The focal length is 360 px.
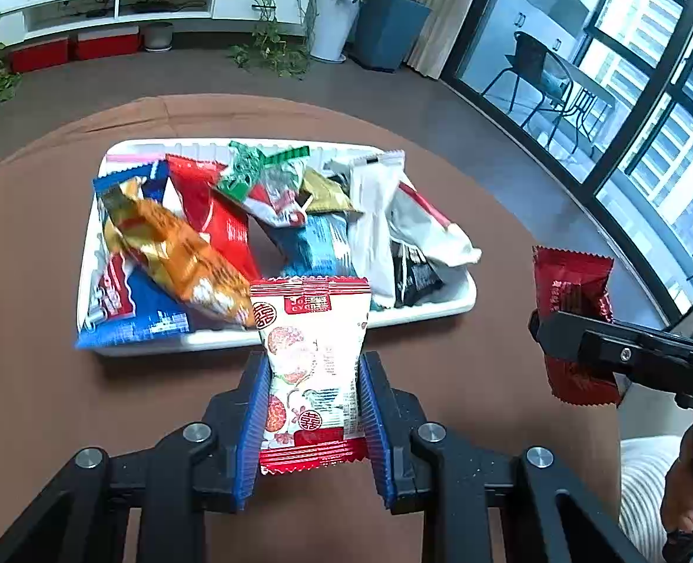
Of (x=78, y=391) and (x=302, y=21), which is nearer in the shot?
(x=78, y=391)

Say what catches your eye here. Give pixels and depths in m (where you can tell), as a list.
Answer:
- round brown table [0,364]
- white tray [447,305]: 0.273 m
- red packet [568,287]: 0.132 m

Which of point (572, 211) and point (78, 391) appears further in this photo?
point (572, 211)

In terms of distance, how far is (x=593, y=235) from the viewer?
6.373 feet

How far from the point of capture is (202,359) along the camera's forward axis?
8.64 inches

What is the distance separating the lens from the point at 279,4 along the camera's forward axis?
170.2cm

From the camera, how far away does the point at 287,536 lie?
0.18 m

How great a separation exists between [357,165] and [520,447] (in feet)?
0.90

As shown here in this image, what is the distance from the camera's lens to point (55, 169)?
274mm

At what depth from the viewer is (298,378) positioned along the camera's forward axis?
11.8 centimetres

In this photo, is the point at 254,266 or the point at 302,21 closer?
the point at 254,266

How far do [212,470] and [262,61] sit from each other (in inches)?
90.48

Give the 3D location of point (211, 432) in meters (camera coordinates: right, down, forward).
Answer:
(-0.031, 0.036, 0.075)

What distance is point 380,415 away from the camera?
8.9 cm

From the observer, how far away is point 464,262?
0.27m

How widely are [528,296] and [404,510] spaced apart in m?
0.36

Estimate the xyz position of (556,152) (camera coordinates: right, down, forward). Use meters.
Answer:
(1.664, -0.982, 2.370)

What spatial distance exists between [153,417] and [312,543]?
124 mm
